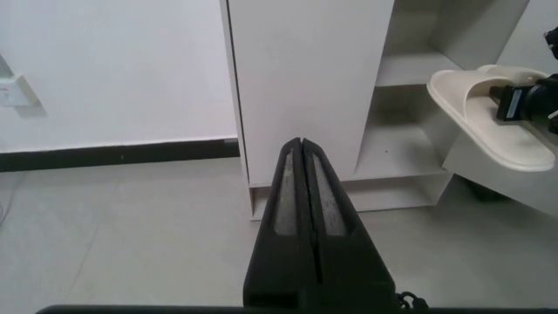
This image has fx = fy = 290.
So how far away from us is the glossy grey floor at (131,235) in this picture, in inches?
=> 24.5 inches.
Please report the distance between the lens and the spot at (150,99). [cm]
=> 66.9 centimetres.
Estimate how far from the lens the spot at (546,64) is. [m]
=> 0.409 metres.
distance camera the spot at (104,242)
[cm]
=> 61.0 centimetres.
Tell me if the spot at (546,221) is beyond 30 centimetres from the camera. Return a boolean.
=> True
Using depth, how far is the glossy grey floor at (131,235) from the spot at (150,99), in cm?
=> 31.3 centimetres.
